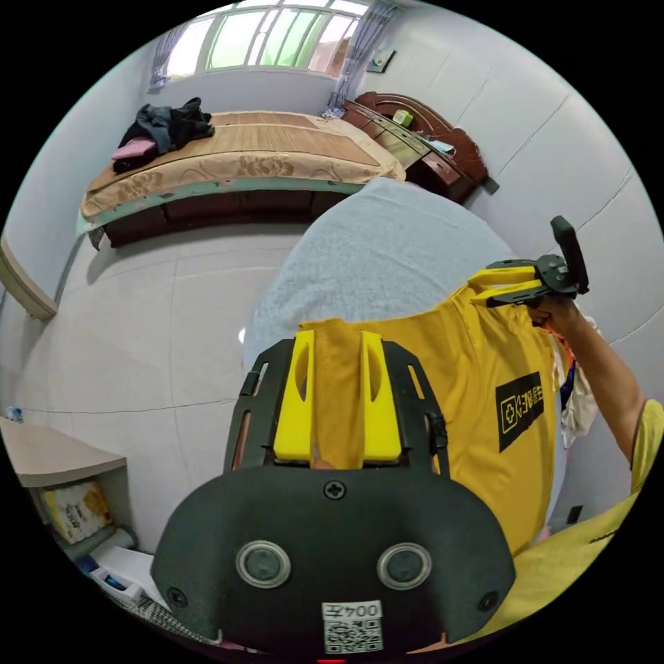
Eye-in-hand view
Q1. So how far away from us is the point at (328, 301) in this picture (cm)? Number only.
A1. 19.3

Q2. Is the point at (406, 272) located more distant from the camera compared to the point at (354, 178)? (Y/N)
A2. N

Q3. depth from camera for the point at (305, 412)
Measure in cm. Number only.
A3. 7.4

